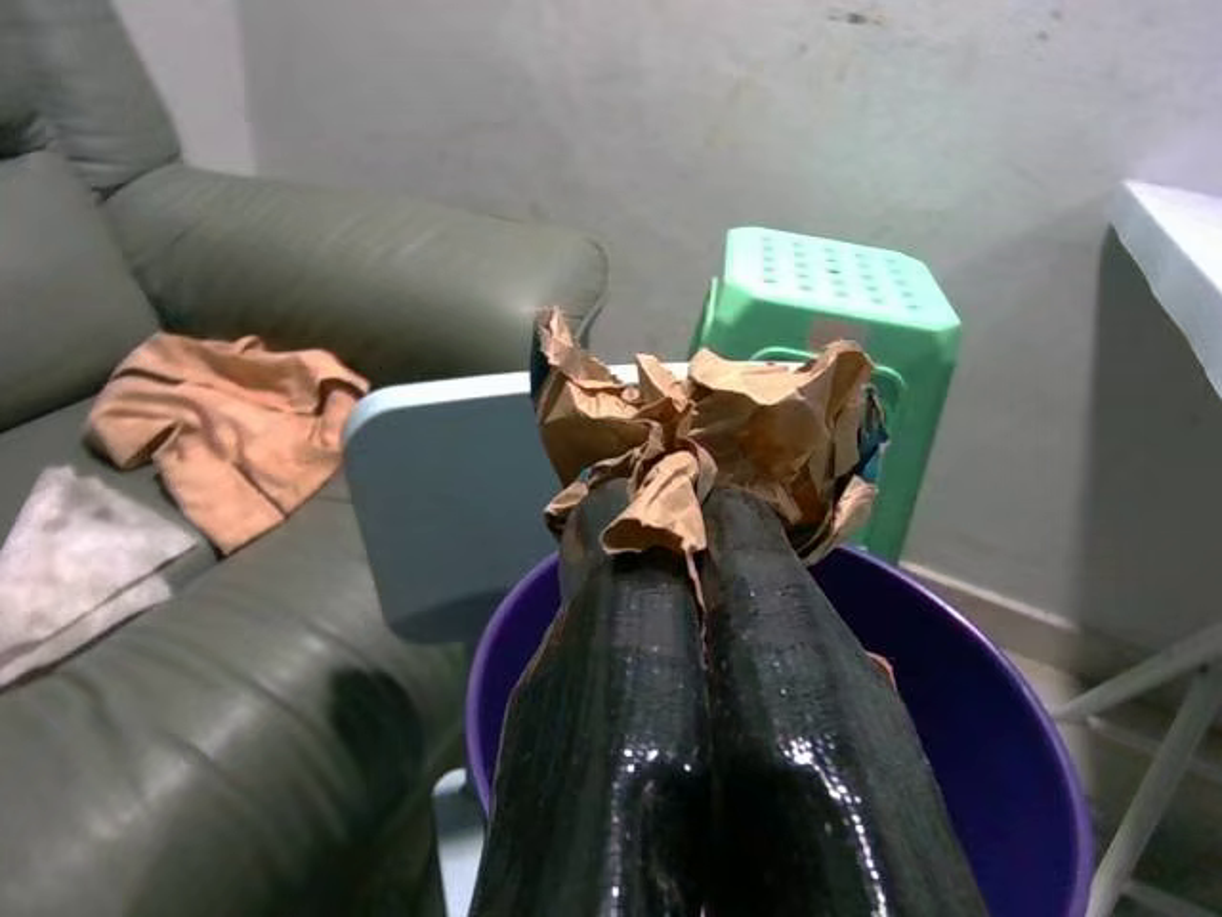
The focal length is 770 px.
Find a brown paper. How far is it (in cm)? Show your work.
Pixel: (766, 428)
Edge pixels: (542, 433), (855, 466)
Apparent size = √((855 - 542)² + (466 - 433)²) = 315 px
True size ≈ 5.0 cm
Depth = focal length · true size / apparent size = 770 · 5.0 / 315 = 12.2 cm
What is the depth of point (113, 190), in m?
0.917
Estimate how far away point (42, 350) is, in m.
0.802
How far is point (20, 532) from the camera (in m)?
0.631
